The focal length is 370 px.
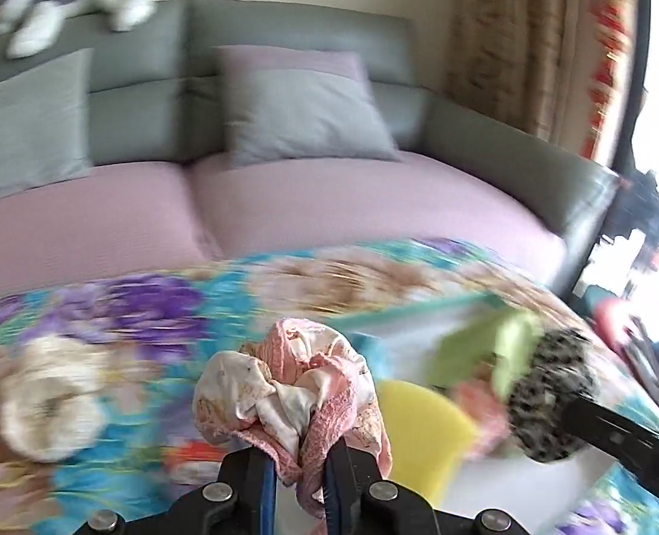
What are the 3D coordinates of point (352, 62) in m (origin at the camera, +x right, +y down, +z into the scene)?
(0.077, -0.591, 0.943)

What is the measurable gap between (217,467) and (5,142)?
866 mm

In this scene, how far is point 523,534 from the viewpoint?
5.4cm

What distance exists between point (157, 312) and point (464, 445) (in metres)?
0.297

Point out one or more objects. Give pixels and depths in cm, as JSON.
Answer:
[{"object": "pink scrunchie", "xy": [289, 395], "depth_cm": 9.9}]

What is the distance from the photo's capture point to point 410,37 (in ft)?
3.806

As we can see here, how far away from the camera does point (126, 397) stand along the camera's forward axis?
0.247 m

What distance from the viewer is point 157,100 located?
832 millimetres

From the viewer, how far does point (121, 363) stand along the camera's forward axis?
0.902 ft

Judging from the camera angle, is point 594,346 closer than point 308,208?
Yes

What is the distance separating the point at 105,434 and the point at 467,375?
273mm

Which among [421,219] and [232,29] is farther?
[232,29]

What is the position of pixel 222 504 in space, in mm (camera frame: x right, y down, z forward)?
(-23, 51, 66)

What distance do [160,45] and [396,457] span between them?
1.109 meters

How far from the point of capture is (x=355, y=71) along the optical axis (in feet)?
3.051

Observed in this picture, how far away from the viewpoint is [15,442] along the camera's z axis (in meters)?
0.171

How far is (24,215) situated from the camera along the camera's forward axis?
49.1 centimetres

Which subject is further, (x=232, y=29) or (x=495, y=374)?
(x=232, y=29)
